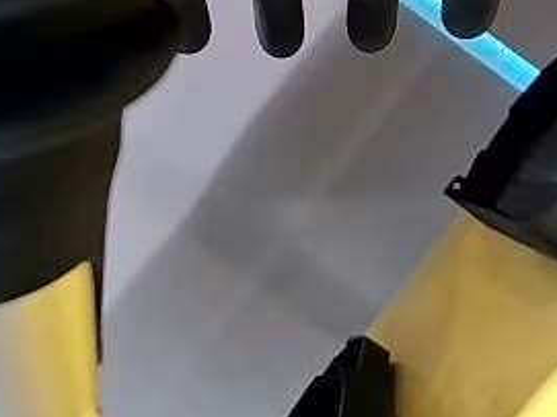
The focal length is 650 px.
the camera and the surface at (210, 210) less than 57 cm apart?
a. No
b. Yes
a.
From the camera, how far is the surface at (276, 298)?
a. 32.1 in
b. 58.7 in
a.
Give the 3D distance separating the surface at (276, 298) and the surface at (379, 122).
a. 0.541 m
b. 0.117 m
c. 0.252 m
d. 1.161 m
c.
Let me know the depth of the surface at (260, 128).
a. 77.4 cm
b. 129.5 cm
a.
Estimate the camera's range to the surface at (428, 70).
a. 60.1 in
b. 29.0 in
b.
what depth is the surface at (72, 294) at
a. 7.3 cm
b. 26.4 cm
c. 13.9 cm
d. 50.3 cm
a.
